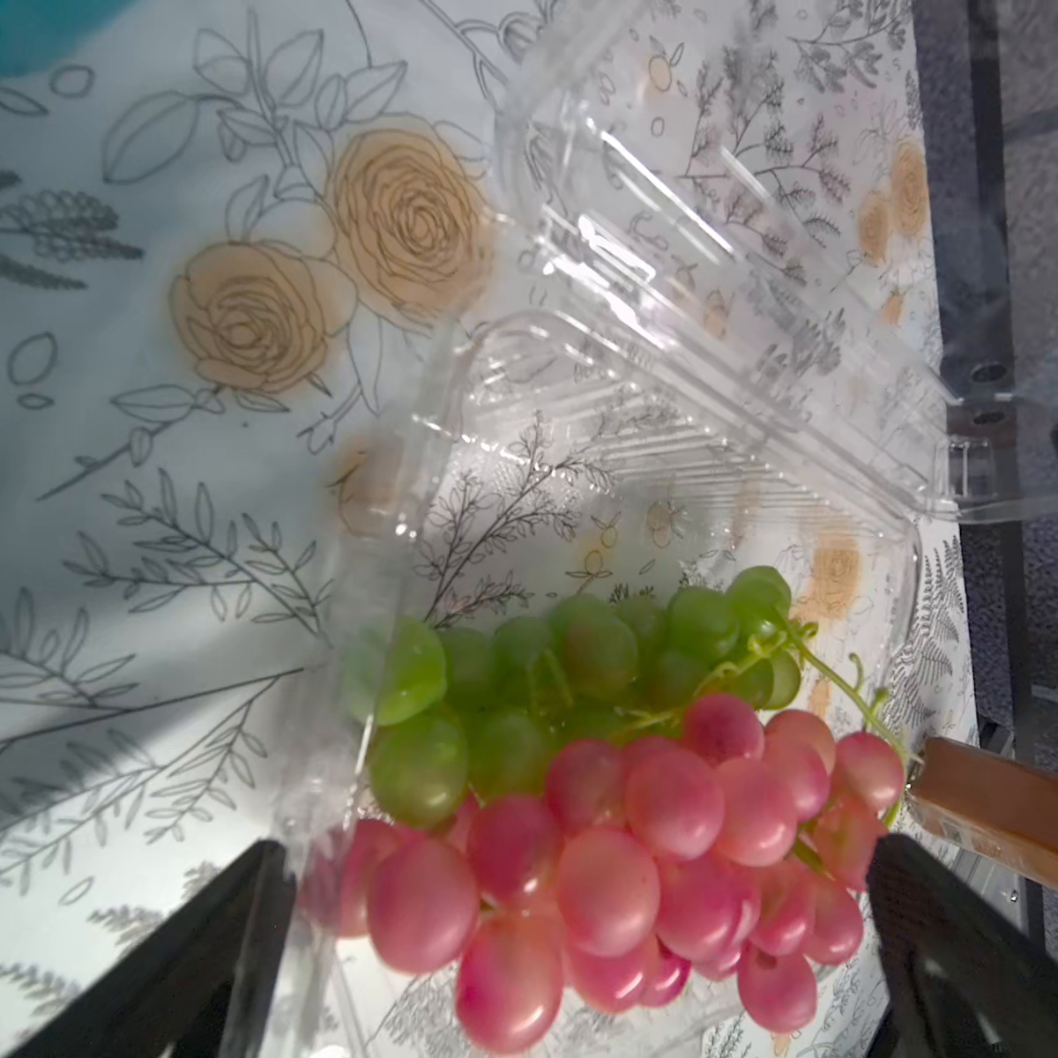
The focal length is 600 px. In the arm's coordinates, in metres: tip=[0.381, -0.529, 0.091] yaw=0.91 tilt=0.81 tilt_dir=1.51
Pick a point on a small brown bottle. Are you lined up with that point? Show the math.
Small brown bottle: pixel (1036, 823)
Where the gripper would land if lowered straight down: (403, 742)
Gap right in the image ~ 0.304 m
Gap up in the image ~ -0.099 m
Image right, in the arm's axes = (cos(yaw), sin(yaw)) = (cos(0.91), sin(0.91)) = (0.614, 0.790)
Image up, in the arm's axes = (-sin(yaw), cos(yaw)) = (-0.790, 0.614)
Move = gap right * image right + gap up * image up = 0.304 * (0.614, 0.790) + (-0.099) * (-0.790, 0.614) = (0.265, 0.179) m
Target = tip + move = (0.381, -0.529) + (0.265, 0.179) = (0.646, -0.350) m
Distance to move = sqrt(0.265**2 + 0.179**2) = 0.320 m
Lined up (within 0.02 m)? 0.320 >= 0.02, so no
